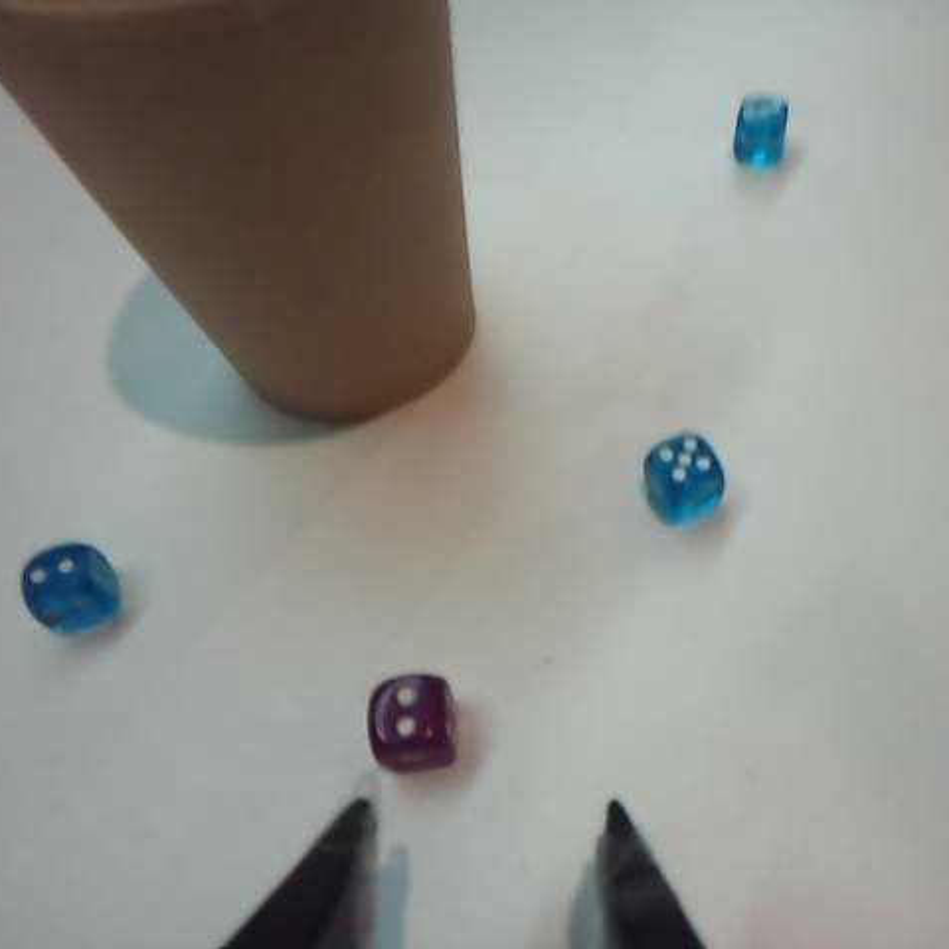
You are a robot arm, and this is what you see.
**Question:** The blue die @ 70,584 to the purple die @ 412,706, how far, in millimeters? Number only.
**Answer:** 67

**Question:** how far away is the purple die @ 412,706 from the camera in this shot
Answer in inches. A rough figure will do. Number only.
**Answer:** 5

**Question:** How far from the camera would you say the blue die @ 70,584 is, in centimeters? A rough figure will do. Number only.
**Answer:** 16

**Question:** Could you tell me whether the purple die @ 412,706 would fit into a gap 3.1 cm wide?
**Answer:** yep

